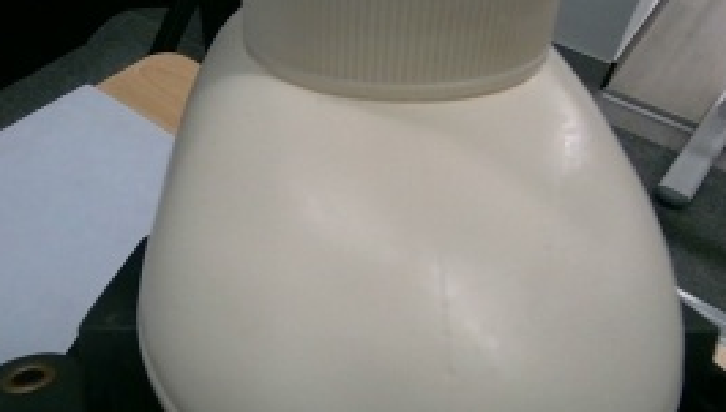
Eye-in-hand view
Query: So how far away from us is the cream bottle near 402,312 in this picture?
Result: Around 0.059 metres.
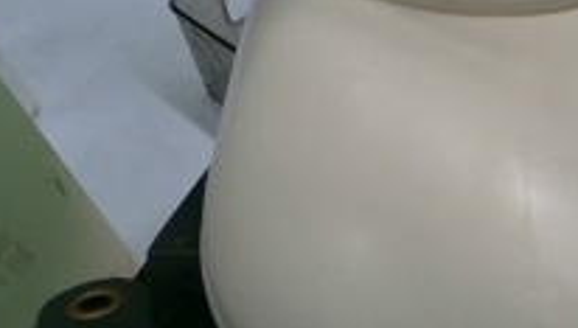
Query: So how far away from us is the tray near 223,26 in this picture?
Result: Around 0.344 metres.
